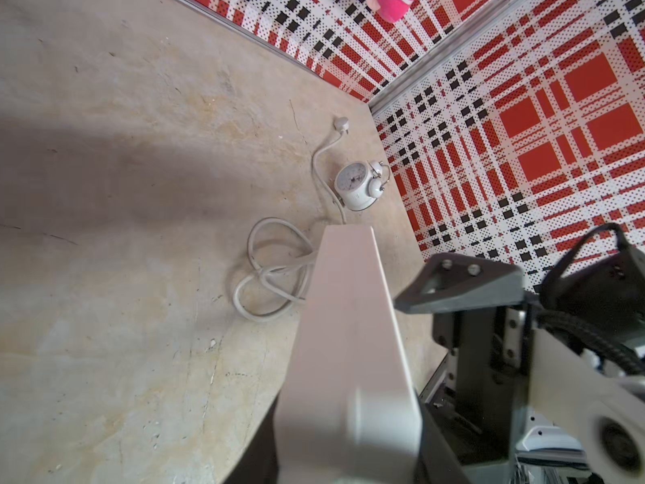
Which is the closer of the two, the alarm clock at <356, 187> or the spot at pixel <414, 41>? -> the alarm clock at <356, 187>
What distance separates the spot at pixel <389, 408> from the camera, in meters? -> approx. 0.062 meters
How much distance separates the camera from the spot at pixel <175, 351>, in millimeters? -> approx. 279 millimeters
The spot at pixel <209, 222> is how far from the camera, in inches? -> approx. 13.7 inches
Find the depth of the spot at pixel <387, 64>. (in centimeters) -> approx. 74.6 centimeters
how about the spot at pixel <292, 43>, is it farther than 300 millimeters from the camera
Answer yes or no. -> yes
